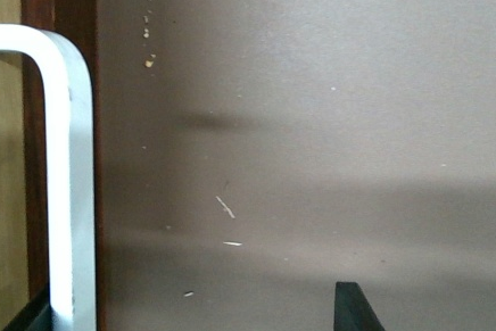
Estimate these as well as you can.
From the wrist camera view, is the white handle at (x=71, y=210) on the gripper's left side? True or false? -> true
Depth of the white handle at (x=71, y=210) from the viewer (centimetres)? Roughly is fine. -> 12
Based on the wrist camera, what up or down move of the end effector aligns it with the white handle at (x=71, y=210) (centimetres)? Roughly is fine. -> up by 4
